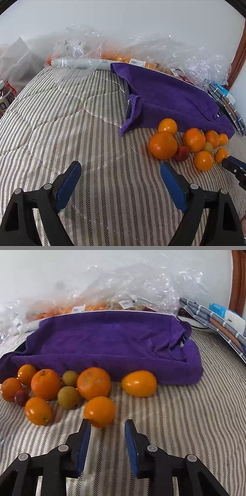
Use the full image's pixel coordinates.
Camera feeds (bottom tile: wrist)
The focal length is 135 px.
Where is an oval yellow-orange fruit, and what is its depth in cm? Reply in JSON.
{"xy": [139, 383], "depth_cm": 14.6}
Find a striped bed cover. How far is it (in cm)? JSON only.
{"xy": [181, 425], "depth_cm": 13.0}
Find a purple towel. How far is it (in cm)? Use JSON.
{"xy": [105, 343], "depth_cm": 24.6}
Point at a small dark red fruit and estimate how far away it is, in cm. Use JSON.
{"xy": [21, 397], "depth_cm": 15.8}
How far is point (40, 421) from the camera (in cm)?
13.3
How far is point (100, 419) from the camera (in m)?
0.127
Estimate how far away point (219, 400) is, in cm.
14.2
